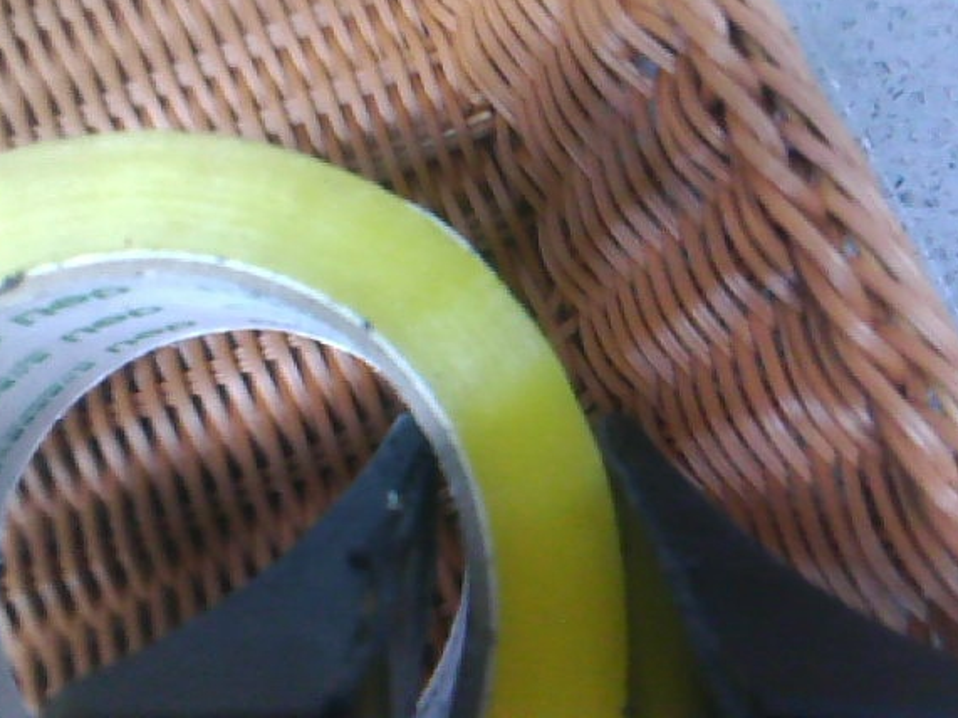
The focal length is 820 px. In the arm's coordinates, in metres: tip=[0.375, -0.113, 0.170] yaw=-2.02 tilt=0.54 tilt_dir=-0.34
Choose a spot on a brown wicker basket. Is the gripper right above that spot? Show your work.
Brown wicker basket: at (730, 284)
Where the gripper would land: (510, 517)
Gap right in the image ≈ 0.034 m
Gap up in the image ≈ 0.036 m
Image right, in the arm's axes = (cos(yaw), sin(yaw)) = (cos(-2.02), sin(-2.02)) = (-0.434, -0.901)
Image up, in the arm's axes = (-sin(yaw), cos(yaw)) = (0.901, -0.434)
Move = gap right × image right + gap up × image up = 0.034 × (-0.434, -0.901) + 0.036 × (0.901, -0.434) = (0.018, -0.046) m
New position = tip + move = (0.375, -0.113) + (0.018, -0.046) = (0.393, -0.159) m
Distance to move = √(0.018² + (-0.046)²) = 0.049 m
Lined up (within 0.02 m)? 0.049 ≥ 0.02, so no
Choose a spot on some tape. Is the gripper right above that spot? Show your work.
Tape: at (497, 368)
Where the gripper would land: (510, 517)
Gap right in the image ≈ -0.001 m
Gap up in the image ≈ 0.020 m
Image right, in the arm's axes = (cos(yaw), sin(yaw)) = (cos(-2.02), sin(-2.02)) = (-0.434, -0.901)
Image up, in the arm's axes = (-sin(yaw), cos(yaw)) = (0.901, -0.434)
Move = gap right × image right + gap up × image up = -0.001 × (-0.434, -0.901) + 0.020 × (0.901, -0.434) = (0.018, -0.008) m
New position = tip + move = (0.375, -0.113) + (0.018, -0.008) = (0.393, -0.121) m
Distance to move = √(0.018² + (-0.008)²) = 0.01970 m
Lined up (within 0.02 m)? 0.01970 < 0.02, so yes
